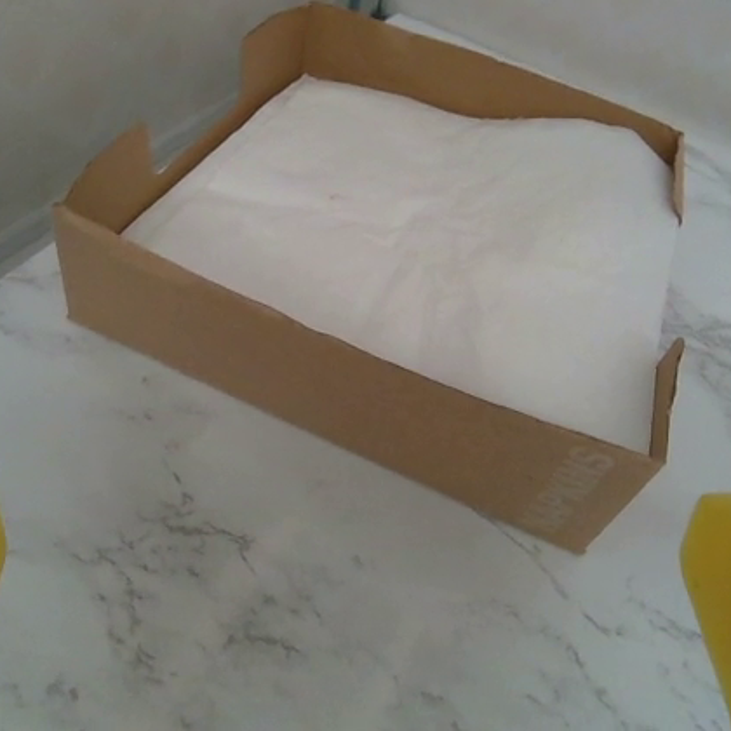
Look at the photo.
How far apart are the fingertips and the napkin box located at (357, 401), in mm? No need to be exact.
123 mm
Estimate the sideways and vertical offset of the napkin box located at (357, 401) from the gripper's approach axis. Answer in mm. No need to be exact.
4 mm to the right; 60 mm down
